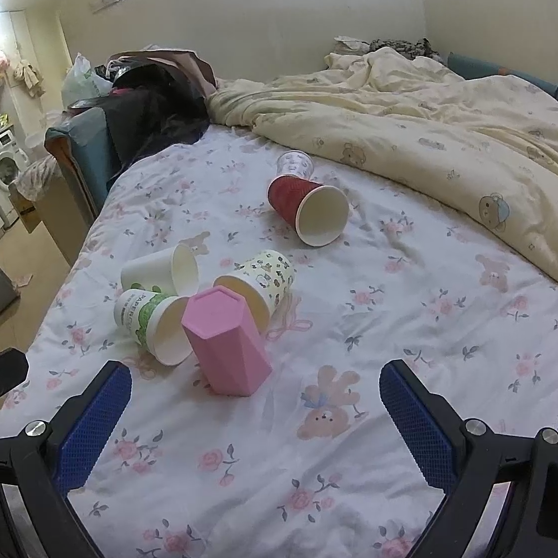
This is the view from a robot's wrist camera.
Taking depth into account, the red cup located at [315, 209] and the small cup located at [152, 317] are 25.2 cm apart.
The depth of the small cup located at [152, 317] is 28.0 cm.
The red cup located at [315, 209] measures 7.7 cm across.
